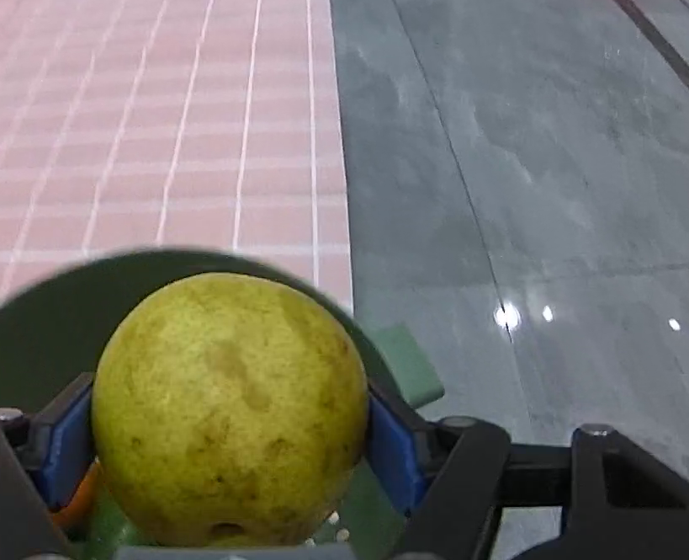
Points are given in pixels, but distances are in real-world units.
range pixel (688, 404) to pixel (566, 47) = 33.2 inches
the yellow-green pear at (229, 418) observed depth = 4.2 inches
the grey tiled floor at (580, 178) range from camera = 39.7 inches
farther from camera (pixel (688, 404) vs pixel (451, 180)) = pixel (451, 180)
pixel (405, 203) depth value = 38.3 inches
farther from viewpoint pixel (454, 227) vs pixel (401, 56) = pixel (401, 56)
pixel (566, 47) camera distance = 49.8 inches
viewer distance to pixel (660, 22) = 53.9 inches
